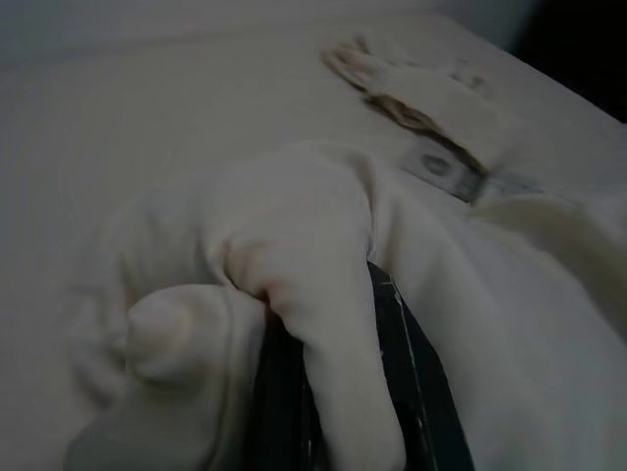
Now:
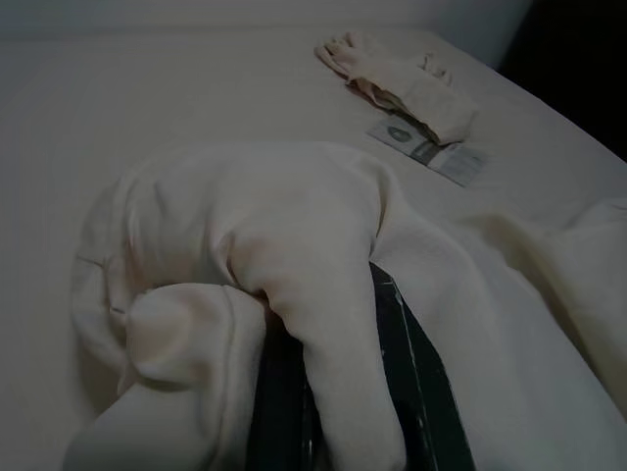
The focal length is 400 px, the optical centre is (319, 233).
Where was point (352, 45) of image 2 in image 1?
[367, 51]
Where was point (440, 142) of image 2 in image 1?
[482, 170]
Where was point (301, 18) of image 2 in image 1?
[302, 17]
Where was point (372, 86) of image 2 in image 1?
[397, 104]
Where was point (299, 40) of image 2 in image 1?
[303, 45]
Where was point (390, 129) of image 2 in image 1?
[424, 158]
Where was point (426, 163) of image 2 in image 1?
[470, 201]
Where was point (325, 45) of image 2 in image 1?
[335, 51]
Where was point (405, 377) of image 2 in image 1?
on the gripper
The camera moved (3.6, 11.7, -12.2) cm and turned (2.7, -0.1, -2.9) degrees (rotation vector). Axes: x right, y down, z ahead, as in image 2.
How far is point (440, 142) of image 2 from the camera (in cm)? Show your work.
Same point in image 1: (482, 170)
Lens distortion: small
Without the rotation = (482, 170) rotated by (-2.7, 0.1, 2.9) degrees = (484, 197)
Shift in y = 197 − 142 = 55 px
Pixels from centre = 197 − 233 = -36 px
Depth = (focal length × move down − pixels from centre × move ahead) / shift = (400 × 11.7 − (-36) × (-12.2)) / 55 = (4680 − 439.2) / 55 = 4240.8 / 55 = 77.1 cm
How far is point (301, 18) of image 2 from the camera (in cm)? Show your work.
Same point in image 1: (302, 17)
Lens distortion: small
Without the rotation = (302, 17) rotated by (-2.7, 0.1, 2.9) degrees = (313, 40)
Shift in y = 40 − 18 = 22 px
Pixels from centre = 40 − 233 = -193 px
Depth = (focal length × move down − pixels from centre × move ahead) / shift = (400 × 11.7 − (-193) × (-12.2)) / 22 = (4680 − 2354.6) / 22 = 2325.4 / 22 = 105.7 cm
